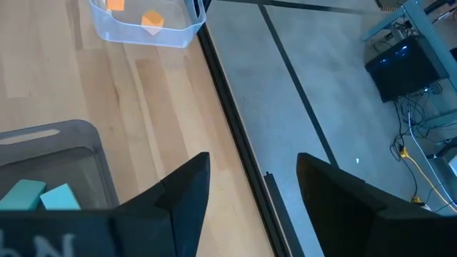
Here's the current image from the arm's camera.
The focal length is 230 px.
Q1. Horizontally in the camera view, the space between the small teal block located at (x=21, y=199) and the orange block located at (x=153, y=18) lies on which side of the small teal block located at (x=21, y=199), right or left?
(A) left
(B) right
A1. (B) right

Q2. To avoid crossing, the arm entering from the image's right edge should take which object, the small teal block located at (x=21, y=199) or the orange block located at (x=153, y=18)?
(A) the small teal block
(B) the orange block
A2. (B) the orange block

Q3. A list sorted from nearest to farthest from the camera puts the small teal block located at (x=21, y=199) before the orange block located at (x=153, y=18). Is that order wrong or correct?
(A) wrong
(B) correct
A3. (B) correct

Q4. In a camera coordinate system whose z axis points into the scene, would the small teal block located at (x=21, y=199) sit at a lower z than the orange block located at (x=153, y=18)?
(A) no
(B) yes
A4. (B) yes

